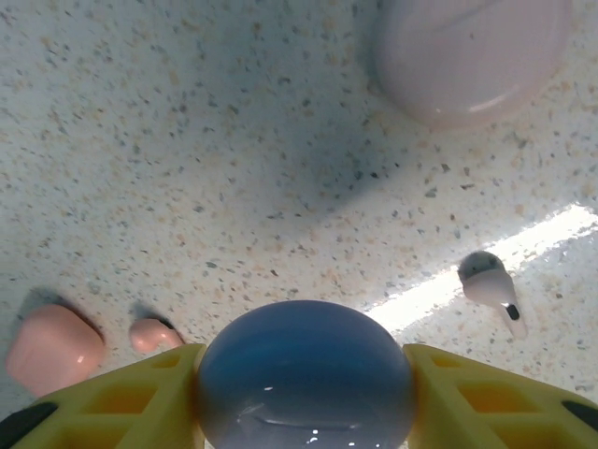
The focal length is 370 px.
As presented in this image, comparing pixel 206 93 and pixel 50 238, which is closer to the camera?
pixel 206 93

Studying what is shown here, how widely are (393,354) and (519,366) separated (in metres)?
0.10

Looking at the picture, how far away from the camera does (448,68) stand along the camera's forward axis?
0.320 feet

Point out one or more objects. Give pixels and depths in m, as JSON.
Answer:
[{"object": "rounded purple case", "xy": [304, 374], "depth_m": 0.070}]

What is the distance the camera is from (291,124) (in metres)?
0.13

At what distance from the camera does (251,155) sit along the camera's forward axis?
0.14 metres

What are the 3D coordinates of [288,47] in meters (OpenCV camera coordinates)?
(-0.004, -0.061, 0.123)

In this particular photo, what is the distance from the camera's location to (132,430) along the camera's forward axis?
0.06 m

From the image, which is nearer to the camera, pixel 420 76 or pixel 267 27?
pixel 420 76

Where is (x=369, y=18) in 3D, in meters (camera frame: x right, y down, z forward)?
(0.022, -0.066, 0.114)

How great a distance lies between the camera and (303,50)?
0.401 feet

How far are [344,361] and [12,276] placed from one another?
21.1 cm

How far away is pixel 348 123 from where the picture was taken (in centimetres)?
12.8

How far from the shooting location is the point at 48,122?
0.16m

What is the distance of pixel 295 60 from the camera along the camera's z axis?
0.12 metres

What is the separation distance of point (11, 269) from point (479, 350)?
0.24 metres

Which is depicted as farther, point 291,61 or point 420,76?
point 291,61

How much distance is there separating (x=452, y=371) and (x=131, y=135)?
143mm
